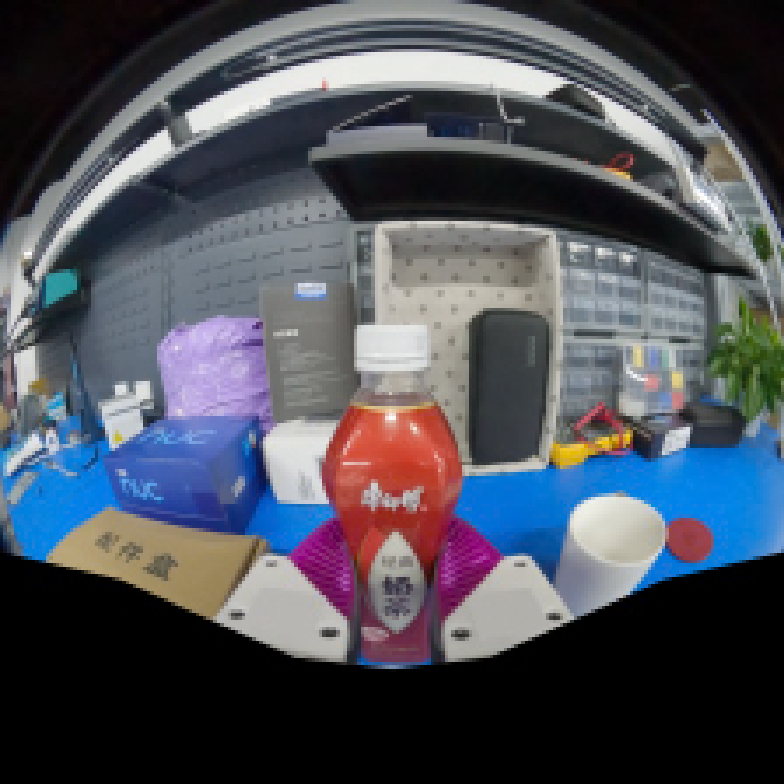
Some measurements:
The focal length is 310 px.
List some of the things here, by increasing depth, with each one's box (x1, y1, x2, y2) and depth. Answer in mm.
white cup: [553, 497, 665, 616], 192 mm
blue box: [105, 416, 266, 536], 259 mm
white box: [262, 416, 336, 504], 359 mm
black case: [469, 312, 550, 466], 378 mm
gray box: [259, 280, 357, 424], 413 mm
purple plastic bag: [158, 315, 273, 434], 417 mm

